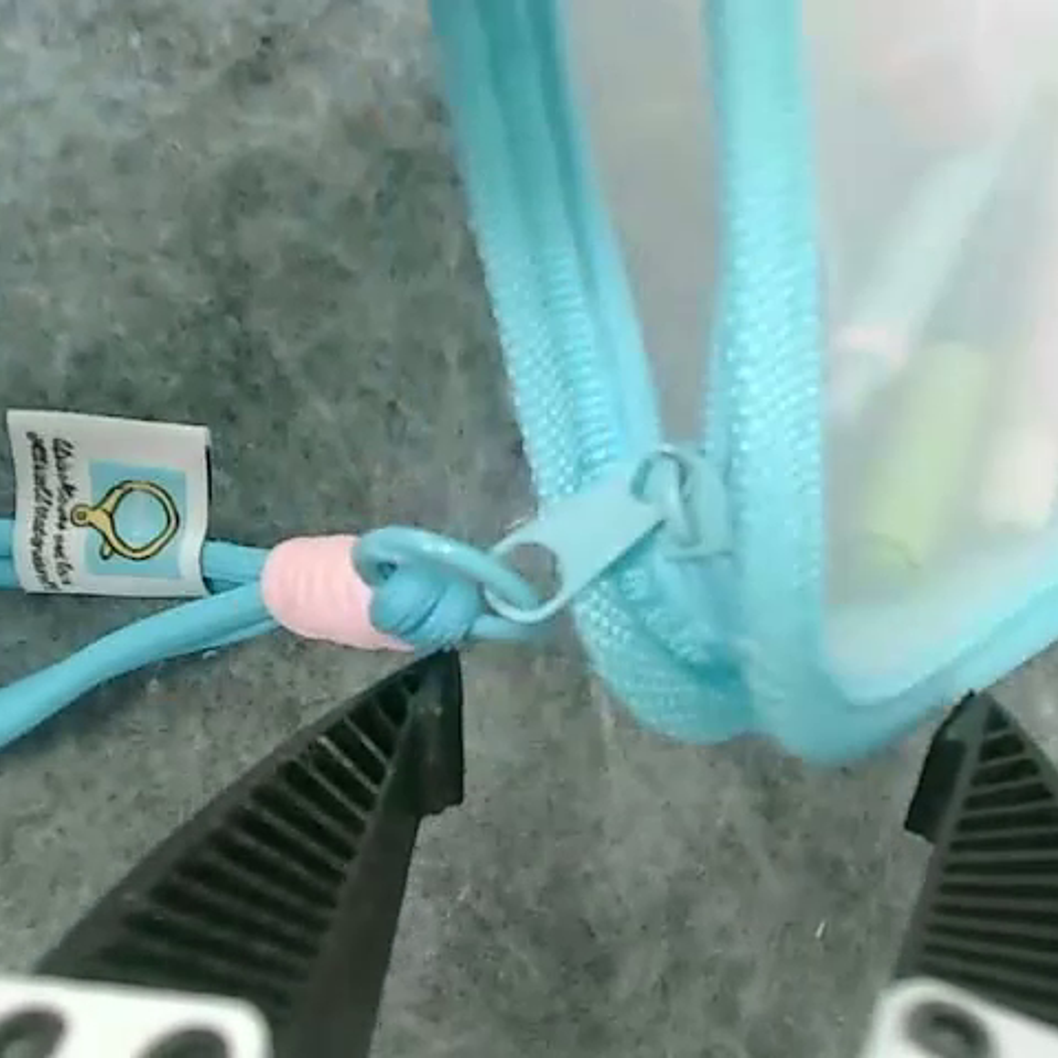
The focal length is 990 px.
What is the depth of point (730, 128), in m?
0.117
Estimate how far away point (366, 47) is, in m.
0.190
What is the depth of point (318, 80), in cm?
18.7
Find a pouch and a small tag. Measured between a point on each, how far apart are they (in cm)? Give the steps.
Pouch: pixel (860, 270), depth ~ 21.2 cm
Small tag: pixel (111, 490), depth ~ 16.6 cm
Gap in the image plane ~ 14.8 cm
Depth gap = 21.2 - 16.6 = 4.6 cm
Straight-line distance = sqrt(gap in the image plane**2 + depth gap**2) = sqrt(14.8**2 + 4.6**2) = 15.5 cm
